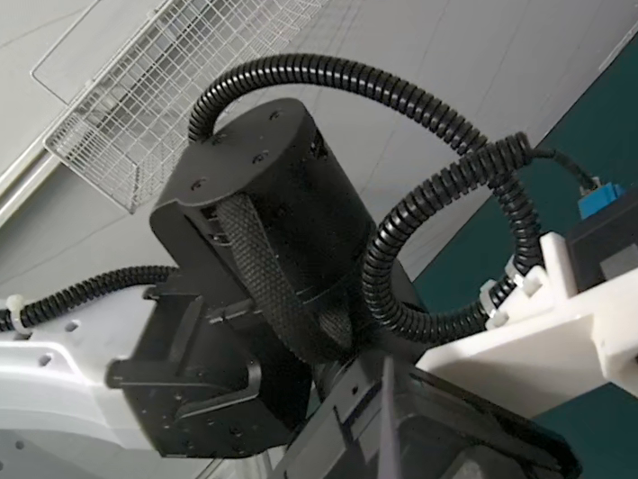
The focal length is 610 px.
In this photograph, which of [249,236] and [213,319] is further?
[213,319]

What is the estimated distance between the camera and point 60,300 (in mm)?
310

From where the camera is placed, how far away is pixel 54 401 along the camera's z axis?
0.30 metres

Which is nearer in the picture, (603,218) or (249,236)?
(603,218)

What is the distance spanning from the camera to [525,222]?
196mm

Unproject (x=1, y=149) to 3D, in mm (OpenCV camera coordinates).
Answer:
(-307, -83, 635)

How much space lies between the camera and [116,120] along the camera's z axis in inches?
25.01

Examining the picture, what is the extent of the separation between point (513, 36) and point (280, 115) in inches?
22.87

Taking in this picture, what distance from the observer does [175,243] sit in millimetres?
257

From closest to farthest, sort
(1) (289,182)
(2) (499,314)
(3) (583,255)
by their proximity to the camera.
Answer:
(3) (583,255) < (2) (499,314) < (1) (289,182)

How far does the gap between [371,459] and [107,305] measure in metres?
0.18

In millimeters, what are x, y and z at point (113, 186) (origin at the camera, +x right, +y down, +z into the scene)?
(-208, -51, 658)

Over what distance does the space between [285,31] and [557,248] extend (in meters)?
0.52

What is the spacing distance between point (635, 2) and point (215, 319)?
0.72m

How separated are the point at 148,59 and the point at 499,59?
0.40 meters

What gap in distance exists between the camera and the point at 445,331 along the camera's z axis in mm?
206

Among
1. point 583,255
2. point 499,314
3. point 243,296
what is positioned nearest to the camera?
point 583,255

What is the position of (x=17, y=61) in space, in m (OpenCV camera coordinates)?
(-0.281, -0.157, 0.613)

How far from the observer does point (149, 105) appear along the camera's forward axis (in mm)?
640

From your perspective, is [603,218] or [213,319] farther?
[213,319]

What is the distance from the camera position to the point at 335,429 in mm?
172

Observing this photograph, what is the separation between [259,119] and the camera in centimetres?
23.5

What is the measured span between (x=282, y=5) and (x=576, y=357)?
549 mm
